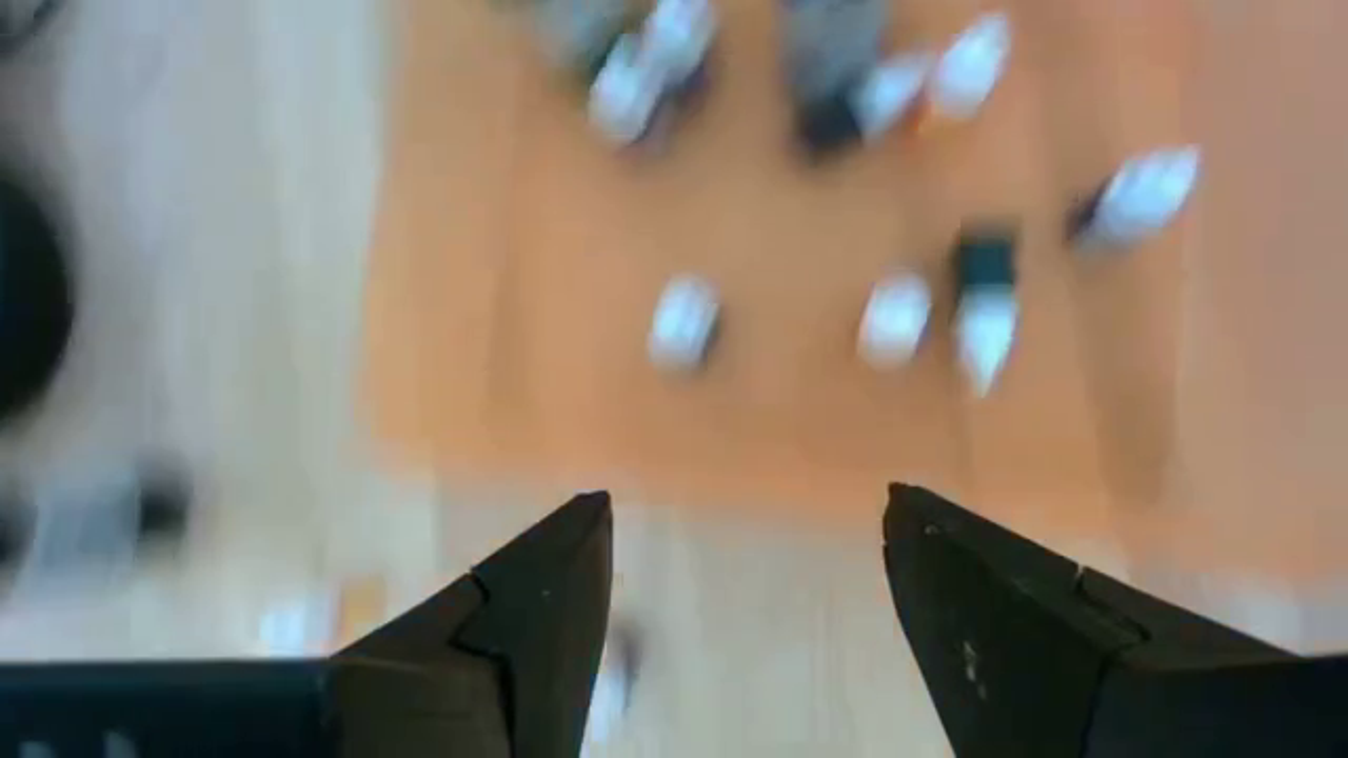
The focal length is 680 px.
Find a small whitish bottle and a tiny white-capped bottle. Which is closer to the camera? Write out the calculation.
Small whitish bottle: pixel (1130, 209), depth ≈ 18.6 cm
Tiny white-capped bottle: pixel (896, 314), depth ≈ 20.6 cm
Depths: 18.6 < 20.6
Answer: small whitish bottle
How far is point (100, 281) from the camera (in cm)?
27.6
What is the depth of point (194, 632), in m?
0.266
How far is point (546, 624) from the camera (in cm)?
7.1
